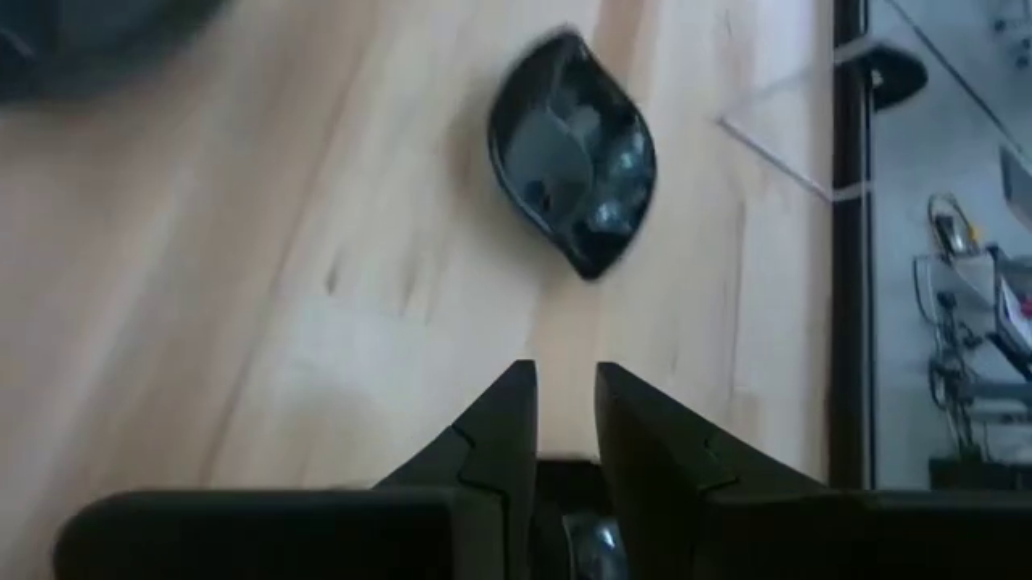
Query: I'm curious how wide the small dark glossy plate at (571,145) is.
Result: 8.5 centimeters
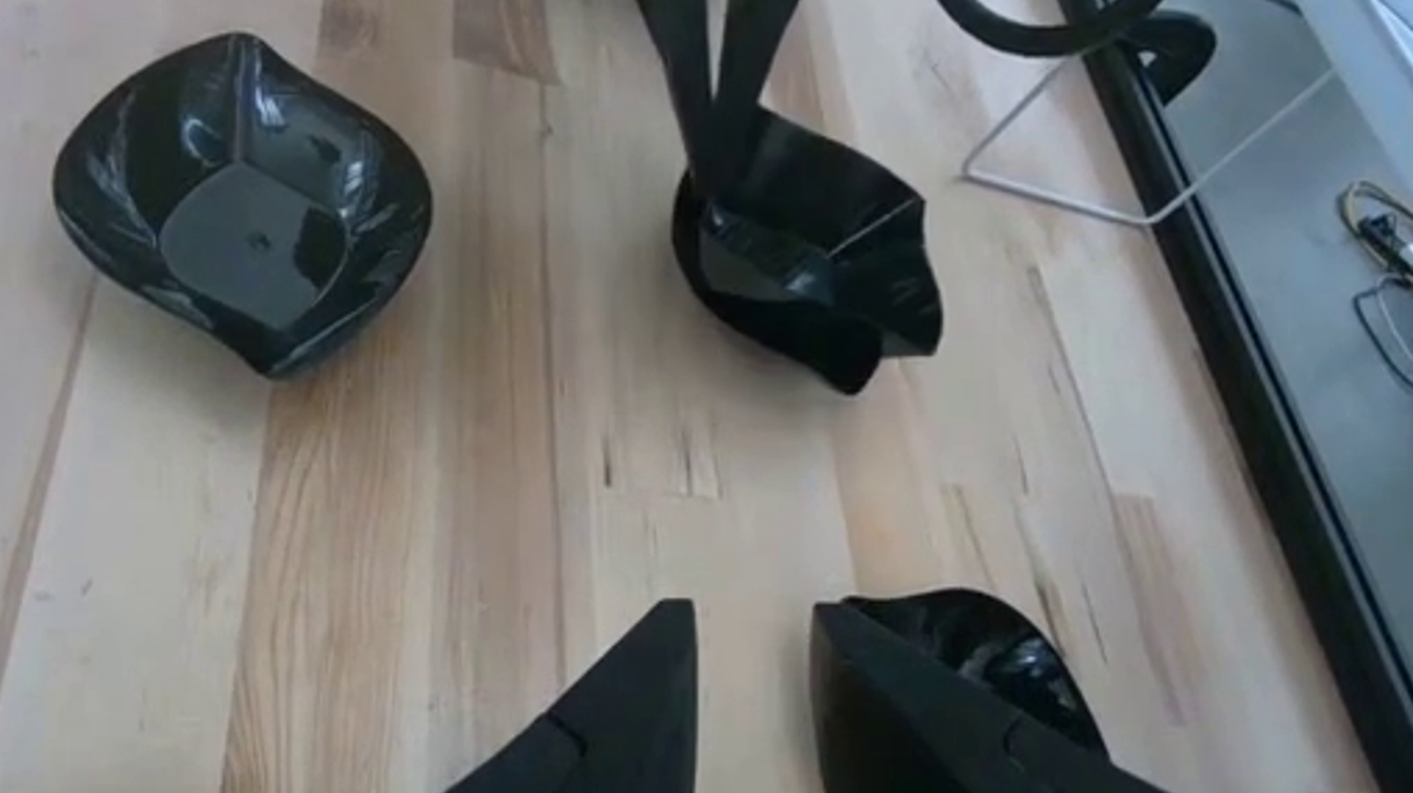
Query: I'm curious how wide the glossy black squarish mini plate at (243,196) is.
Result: 8.5 centimeters
